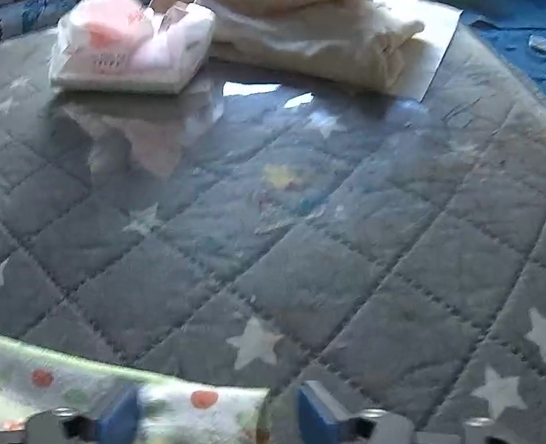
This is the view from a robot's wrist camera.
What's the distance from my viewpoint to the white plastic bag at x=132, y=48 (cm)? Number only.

32.6

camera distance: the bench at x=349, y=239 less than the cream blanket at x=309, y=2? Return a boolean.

true

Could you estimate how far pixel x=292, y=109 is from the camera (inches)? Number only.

12.6

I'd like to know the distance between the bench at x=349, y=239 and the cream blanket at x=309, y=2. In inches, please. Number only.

9.8

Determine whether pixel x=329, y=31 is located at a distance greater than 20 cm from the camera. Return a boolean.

true

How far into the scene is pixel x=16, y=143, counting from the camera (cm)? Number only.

32.1

